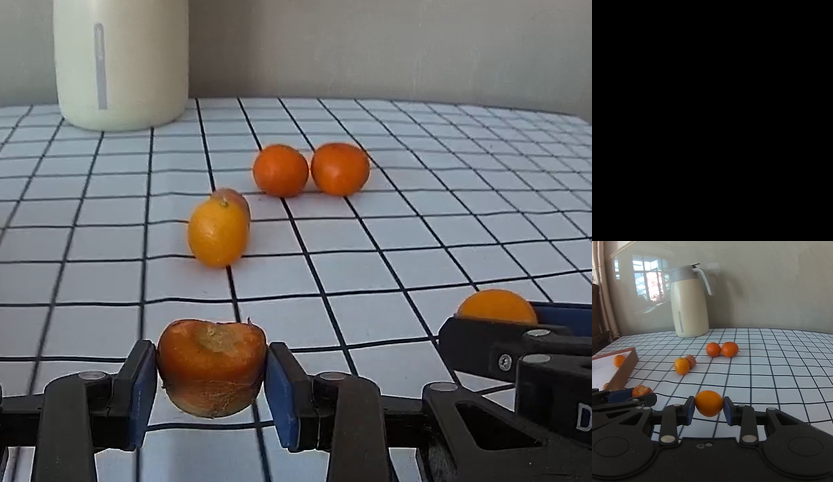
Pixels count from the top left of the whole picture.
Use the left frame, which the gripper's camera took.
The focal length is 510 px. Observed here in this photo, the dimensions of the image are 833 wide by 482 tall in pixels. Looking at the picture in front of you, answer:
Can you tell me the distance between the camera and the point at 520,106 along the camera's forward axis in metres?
0.697

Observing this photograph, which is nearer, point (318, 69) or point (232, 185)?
point (232, 185)

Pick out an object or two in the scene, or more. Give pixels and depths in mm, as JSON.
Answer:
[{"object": "checked table", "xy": [449, 198], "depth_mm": 393}, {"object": "carrot stub", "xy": [210, 368], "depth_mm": 139}]

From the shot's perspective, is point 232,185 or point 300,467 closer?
point 300,467

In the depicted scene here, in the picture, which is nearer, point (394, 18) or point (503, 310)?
point (503, 310)

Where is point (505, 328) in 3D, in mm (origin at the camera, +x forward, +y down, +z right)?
(150, 27, 67)

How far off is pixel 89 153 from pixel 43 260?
0.166 meters

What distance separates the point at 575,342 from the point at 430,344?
0.133 m

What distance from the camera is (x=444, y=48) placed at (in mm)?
629

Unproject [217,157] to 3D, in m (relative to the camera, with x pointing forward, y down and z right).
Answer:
(0.419, -0.070, -0.065)

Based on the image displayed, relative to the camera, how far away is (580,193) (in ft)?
1.424

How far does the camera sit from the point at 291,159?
1.161ft

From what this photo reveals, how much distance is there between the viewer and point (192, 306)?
0.831 feet

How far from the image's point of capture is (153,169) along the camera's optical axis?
0.387 m

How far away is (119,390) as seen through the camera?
103 mm

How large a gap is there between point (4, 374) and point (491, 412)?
19.8 centimetres

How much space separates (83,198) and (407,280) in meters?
0.227

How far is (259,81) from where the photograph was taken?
59.8cm
